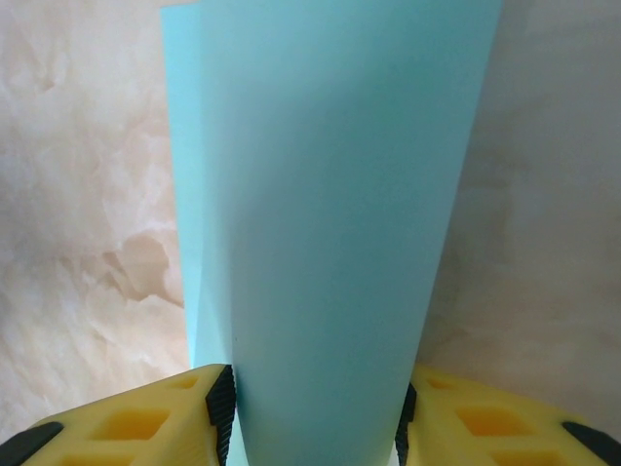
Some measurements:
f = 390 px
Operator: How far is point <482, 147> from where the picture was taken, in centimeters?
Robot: 7.5 centimeters
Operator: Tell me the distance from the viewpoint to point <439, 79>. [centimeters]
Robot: 6.9 centimeters
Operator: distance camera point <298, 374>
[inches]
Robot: 3.4 inches
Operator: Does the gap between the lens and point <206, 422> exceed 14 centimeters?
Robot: no
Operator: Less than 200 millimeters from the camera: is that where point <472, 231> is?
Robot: yes
